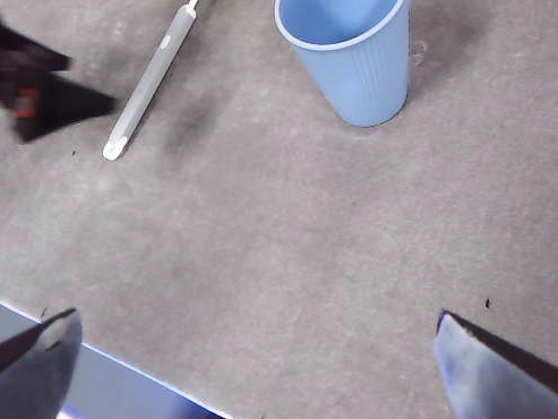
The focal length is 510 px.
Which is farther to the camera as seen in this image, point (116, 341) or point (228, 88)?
point (228, 88)

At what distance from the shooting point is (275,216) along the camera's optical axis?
38.8 centimetres

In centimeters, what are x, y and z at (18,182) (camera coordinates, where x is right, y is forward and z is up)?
(-25.8, 50.0, 2.6)

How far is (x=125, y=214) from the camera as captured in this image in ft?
1.439

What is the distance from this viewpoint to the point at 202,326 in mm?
372

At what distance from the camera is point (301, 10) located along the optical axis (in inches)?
13.49

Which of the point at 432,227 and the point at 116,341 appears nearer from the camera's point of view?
the point at 432,227

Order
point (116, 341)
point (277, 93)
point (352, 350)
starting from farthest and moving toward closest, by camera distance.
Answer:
1. point (277, 93)
2. point (116, 341)
3. point (352, 350)

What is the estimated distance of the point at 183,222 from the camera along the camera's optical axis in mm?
414

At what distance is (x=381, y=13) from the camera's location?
35.4 cm

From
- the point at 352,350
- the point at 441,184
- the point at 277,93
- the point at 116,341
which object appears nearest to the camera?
the point at 352,350

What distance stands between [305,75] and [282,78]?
20 millimetres

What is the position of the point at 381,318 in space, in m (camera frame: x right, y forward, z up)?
(0.067, 0.332, -0.071)

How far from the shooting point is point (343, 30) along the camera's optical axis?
1.234 feet

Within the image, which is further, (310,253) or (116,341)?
(116,341)

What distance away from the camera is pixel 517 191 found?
33.6 cm

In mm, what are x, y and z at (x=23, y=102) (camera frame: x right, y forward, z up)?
(-173, 344, 72)

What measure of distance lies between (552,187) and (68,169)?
0.405 m

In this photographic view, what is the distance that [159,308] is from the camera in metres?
0.390

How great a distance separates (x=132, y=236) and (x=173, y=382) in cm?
12.9

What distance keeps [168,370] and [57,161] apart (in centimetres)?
24.8

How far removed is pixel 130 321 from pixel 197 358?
0.223 ft

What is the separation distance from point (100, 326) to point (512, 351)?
0.368 m
